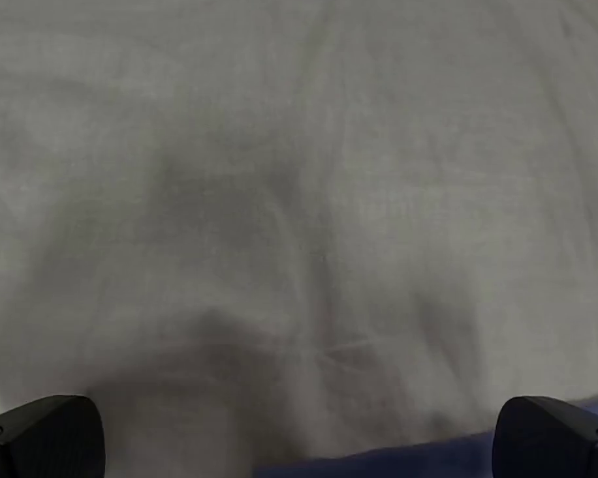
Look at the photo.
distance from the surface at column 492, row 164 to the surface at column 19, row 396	0.191 meters.
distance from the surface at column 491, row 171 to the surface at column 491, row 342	0.070 meters.
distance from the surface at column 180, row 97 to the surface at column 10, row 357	0.111 meters.
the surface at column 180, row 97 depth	0.134 meters.
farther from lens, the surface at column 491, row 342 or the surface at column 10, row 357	The surface at column 491, row 342.
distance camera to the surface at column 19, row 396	0.084 meters.
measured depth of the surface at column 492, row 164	0.141 meters.
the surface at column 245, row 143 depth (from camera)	0.129 meters.
